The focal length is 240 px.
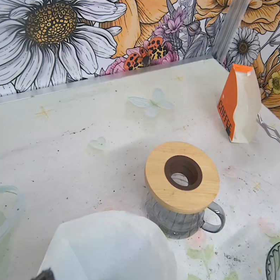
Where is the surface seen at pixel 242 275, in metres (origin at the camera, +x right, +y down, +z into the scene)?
(0.176, 0.218, 0.380)

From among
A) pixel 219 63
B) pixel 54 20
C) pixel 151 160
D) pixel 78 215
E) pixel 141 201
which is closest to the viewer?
pixel 151 160

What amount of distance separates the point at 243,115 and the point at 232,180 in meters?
0.154

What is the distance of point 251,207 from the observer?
0.464 metres

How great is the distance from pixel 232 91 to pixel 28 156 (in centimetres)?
46.1

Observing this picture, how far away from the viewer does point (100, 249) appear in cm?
22.6

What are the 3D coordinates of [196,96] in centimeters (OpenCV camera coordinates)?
(16.3, -11.8, 67.1)

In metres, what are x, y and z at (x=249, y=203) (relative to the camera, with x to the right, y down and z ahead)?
(0.232, 0.126, 0.471)

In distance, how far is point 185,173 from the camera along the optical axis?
0.381 metres

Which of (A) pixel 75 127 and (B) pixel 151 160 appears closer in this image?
(B) pixel 151 160

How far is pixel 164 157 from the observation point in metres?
0.379

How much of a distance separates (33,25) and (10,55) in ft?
0.247

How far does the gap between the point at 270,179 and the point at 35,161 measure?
50.1 centimetres

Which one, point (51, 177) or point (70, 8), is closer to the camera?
point (51, 177)

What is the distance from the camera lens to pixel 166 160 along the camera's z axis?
0.375 meters

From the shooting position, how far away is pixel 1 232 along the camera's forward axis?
0.386 m

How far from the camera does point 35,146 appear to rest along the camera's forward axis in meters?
0.492

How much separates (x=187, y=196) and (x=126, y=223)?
5.76 inches

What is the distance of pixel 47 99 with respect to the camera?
574 mm

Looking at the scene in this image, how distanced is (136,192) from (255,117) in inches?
13.22

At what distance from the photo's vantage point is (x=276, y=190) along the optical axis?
50.1 cm

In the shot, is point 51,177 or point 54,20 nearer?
point 51,177

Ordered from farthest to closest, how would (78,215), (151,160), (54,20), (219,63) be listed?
(219,63), (54,20), (78,215), (151,160)
